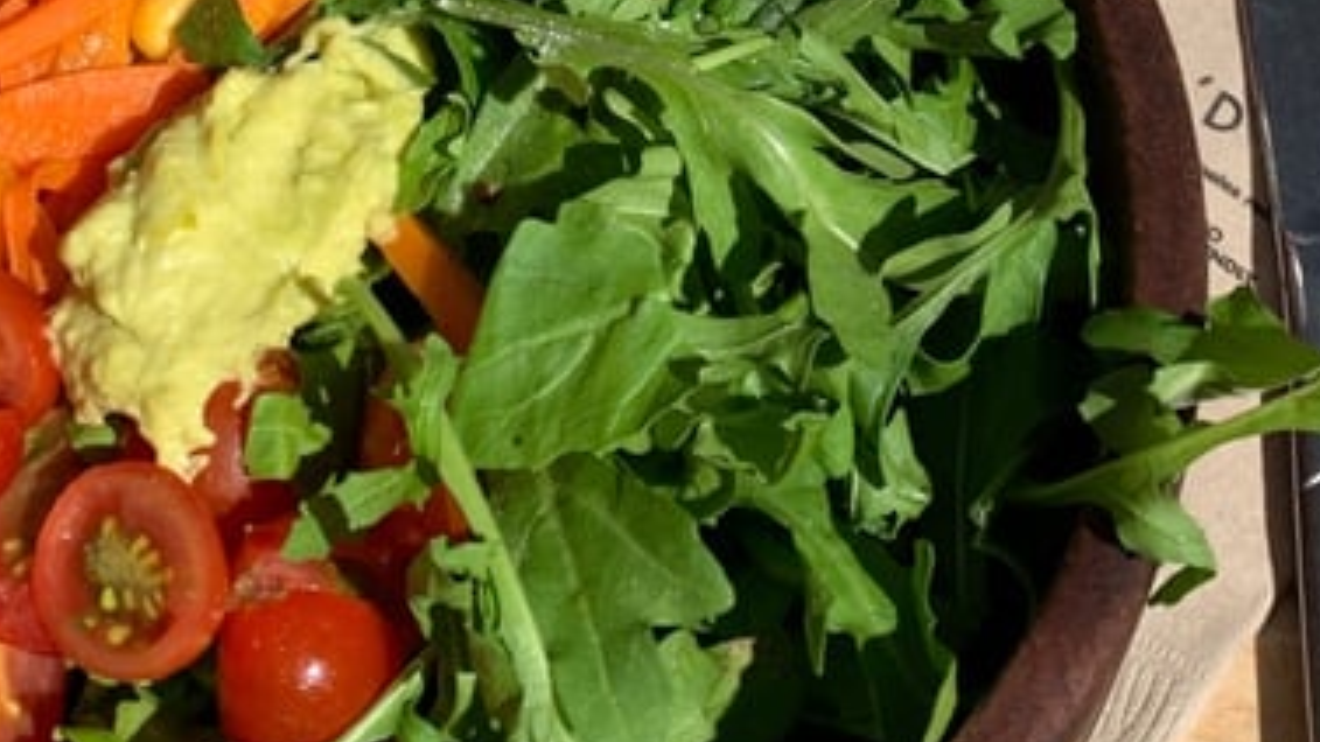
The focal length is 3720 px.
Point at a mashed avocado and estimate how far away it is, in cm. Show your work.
Position in the image: (232, 229)
Edge pixels: (82, 411), (400, 29)
Span in the image = √((400 − 82)² + (411 − 29)²) = 497 px
Physical span ≈ 5.7 cm
Depth = focal length × physical span ÷ span in the image = 3720 × 5.7 ÷ 497 = 42.7 cm
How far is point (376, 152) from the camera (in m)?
0.43
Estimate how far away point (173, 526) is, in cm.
40.8
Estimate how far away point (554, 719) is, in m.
0.39
